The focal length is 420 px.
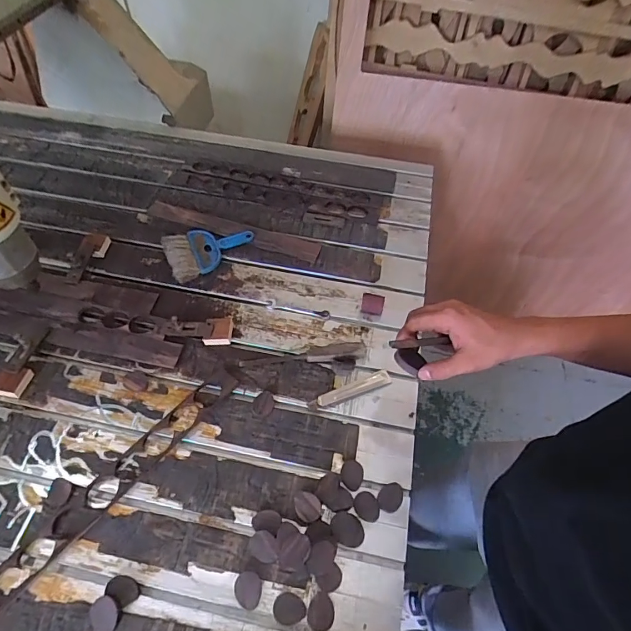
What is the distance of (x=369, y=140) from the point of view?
127.7 centimetres

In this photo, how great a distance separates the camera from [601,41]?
1.221 metres

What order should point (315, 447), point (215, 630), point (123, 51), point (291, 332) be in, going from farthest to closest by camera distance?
point (123, 51), point (291, 332), point (315, 447), point (215, 630)

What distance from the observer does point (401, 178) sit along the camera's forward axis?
1098mm

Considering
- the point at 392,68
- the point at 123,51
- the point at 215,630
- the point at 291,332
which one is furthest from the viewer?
the point at 392,68

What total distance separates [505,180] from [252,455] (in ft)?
3.878

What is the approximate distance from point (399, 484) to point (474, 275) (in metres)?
1.161

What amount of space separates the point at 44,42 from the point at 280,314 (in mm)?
900

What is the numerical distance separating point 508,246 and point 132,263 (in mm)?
1274

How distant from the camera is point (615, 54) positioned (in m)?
1.238

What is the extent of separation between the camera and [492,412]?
1.506 meters

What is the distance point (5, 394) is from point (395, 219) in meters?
0.864

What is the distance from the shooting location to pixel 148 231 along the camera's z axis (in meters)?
0.970

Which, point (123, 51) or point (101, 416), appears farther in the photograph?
point (123, 51)

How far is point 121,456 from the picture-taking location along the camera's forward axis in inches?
26.40

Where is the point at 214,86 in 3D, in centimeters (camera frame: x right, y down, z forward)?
(-51.5, -116.8, 213.6)

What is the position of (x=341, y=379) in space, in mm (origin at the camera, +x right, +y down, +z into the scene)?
(47, 116, 760)

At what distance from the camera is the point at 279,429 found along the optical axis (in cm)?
69.8

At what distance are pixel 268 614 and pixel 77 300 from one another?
25.49 inches

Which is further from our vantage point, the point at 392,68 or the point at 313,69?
the point at 313,69

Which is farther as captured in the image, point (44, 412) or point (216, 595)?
point (44, 412)

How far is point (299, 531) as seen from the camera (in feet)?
1.942

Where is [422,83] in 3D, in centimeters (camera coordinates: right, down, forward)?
(31.2, -67.9, 122.2)
